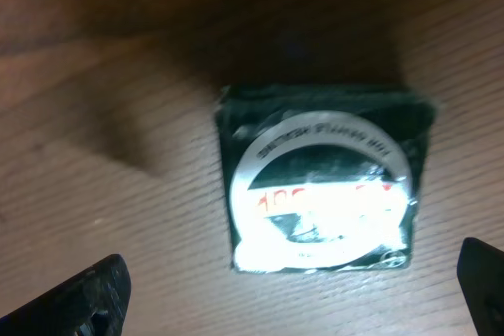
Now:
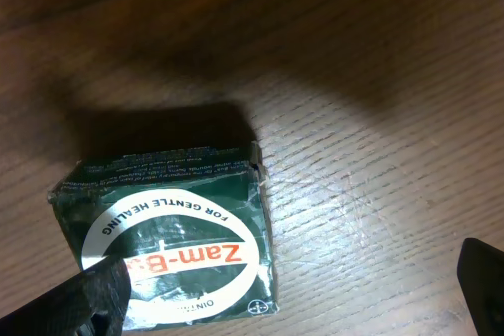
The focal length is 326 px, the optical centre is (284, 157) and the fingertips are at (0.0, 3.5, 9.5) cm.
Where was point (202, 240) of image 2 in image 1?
[353, 176]
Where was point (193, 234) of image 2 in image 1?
[345, 169]
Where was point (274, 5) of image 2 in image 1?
out of view
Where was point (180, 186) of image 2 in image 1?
[351, 110]
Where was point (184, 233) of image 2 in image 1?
[336, 167]
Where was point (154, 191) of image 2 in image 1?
[322, 113]
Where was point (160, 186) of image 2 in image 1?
[330, 108]
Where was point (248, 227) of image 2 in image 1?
[408, 165]
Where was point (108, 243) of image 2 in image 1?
[260, 168]
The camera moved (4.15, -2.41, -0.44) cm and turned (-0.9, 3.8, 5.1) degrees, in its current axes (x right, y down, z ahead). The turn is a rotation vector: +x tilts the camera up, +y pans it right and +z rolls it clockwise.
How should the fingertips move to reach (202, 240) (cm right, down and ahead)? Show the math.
Same point in image 1: (353, 176)
Lens distortion: small
With the camera's turn undone = (353, 176) rotated by (0.9, -3.8, -5.1) degrees = (332, 166)
Parallax in x = 332 - 202 = 130 px
Pixels from centre = 332 - 284 = 48 px
Depth = (focal length * move right - pixels from centre * move ahead) / parallax = (326 * 4.15 - 48 * (-0.44)) / 130 = (1352.9 - (-21.12)) / 130 = 1374.02 / 130 = 10.6 cm
Right of the camera = (x - centre x) * depth / focal length = (202 - 284) * 10.6 / 326 = -2.7 cm
Down from the camera = (y - centre y) * depth / focal length = (240 - 157) * 10.6 / 326 = 2.7 cm
Offset = (right, down, depth) - fingertips = (-2.7, 2.7, 10.6) - (0.0, 3.5, 9.5) = (-2.7, -0.8, 1.1) cm
Between the fingers? maybe
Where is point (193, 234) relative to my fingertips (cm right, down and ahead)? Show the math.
Same point in image 1: (345, 169)
Lens distortion: small
With the camera's turn undone = (345, 169) rotated by (0.9, -3.8, -5.1) degrees = (323, 159)
Parallax in x = 323 - 193 = 130 px
Pixels from centre = 323 - 284 = 39 px
Depth = (focal length * move right - pixels from centre * move ahead) / parallax = (326 * 4.15 - 39 * (-0.44)) / 130 = (1352.9 - (-17.16)) / 130 = 1370.06 / 130 = 10.5 cm
Right of the camera = (x - centre x) * depth / focal length = (193 - 284) * 10.5 / 326 = -2.9 cm
Down from the camera = (y - centre y) * depth / focal length = (234 - 157) * 10.5 / 326 = 2.5 cm
Offset = (right, down, depth) - fingertips = (-2.9, 2.5, 10.5) - (0.0, 3.5, 9.5) = (-2.9, -1.0, 1.0) cm
Between the fingers? maybe
